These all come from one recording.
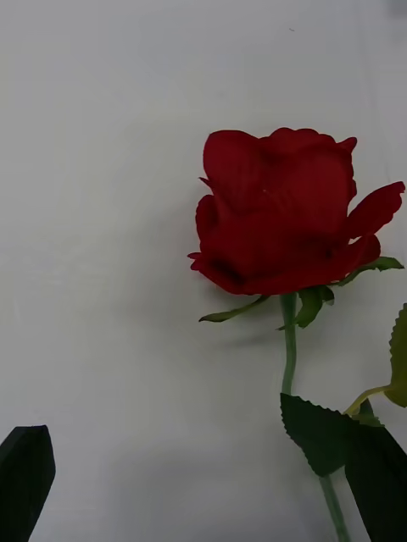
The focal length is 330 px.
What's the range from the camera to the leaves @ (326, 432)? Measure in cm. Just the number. 10
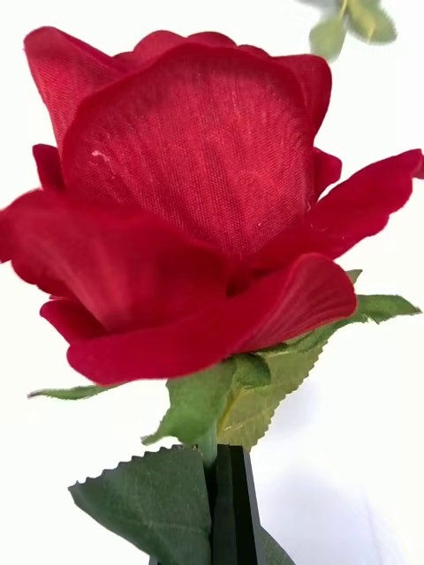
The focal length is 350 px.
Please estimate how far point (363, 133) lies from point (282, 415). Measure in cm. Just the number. 21
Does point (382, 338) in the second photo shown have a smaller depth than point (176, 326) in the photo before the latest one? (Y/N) N
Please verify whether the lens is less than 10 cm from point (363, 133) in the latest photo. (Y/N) N
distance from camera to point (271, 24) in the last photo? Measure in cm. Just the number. 27
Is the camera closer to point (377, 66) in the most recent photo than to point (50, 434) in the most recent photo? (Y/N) N
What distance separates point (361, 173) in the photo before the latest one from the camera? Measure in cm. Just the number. 20
